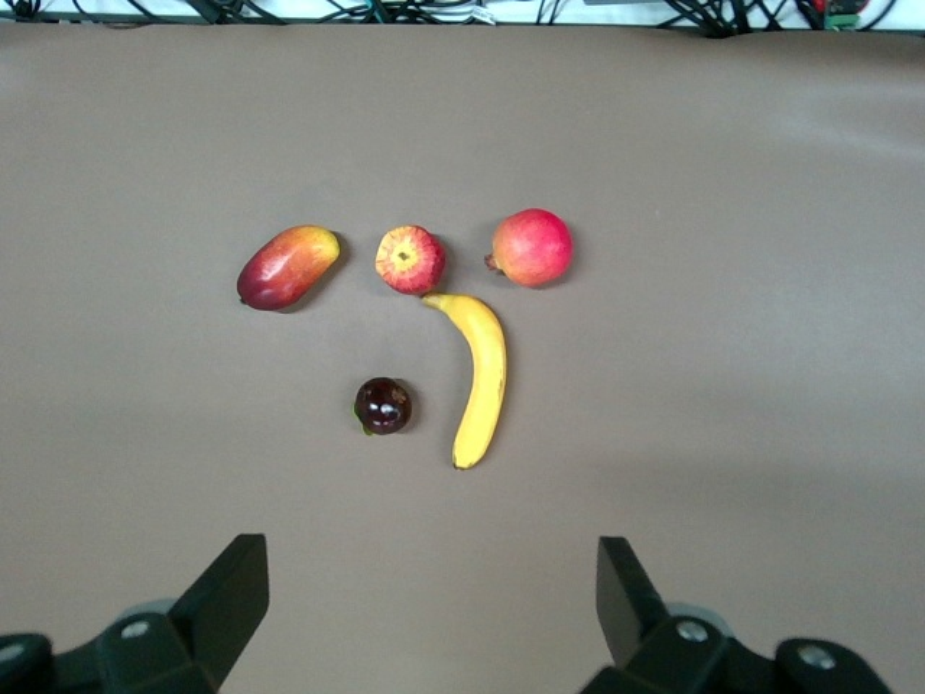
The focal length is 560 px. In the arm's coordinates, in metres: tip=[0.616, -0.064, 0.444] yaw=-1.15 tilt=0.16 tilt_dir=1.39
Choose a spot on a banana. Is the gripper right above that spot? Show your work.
Banana: pixel (480, 326)
Where the gripper would land: (514, 411)
Error right in the picture ≈ -0.031 m
Error up in the picture ≈ 0.092 m
Picture right, in the arm's axes = (cos(yaw), sin(yaw)) = (cos(-1.15), sin(-1.15)) = (0.408, -0.913)
Picture up, in the arm's axes = (-sin(yaw), cos(yaw)) = (0.913, 0.408)
Move = error right · picture right + error up · picture up = -0.031 · (0.408, -0.913) + 0.092 · (0.913, 0.408) = (0.071, 0.066) m
Target = tip + move = (0.616, -0.064) + (0.071, 0.066) = (0.687, 0.002) m
Distance to move = √(0.071² + 0.066²) = 0.097 m
Lined up (within 0.02 m)? 0.097 ≥ 0.02, so no
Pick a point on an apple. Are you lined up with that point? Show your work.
Apple: pixel (409, 256)
Where the gripper would land: (514, 411)
Error right in the picture ≈ -0.097 m
Error up in the picture ≈ 0.161 m
Picture right, in the arm's axes = (cos(yaw), sin(yaw)) = (cos(-1.15), sin(-1.15)) = (0.408, -0.913)
Picture up, in the arm's axes = (-sin(yaw), cos(yaw)) = (0.913, 0.408)
Move = error right · picture right + error up · picture up = -0.097 · (0.408, -0.913) + 0.161 · (0.913, 0.408) = (0.107, 0.154) m
Target = tip + move = (0.616, -0.064) + (0.107, 0.154) = (0.723, 0.090) m
Distance to move = √(0.107² + 0.154²) = 0.188 m
Lined up (within 0.02 m)? 0.188 ≥ 0.02, so no
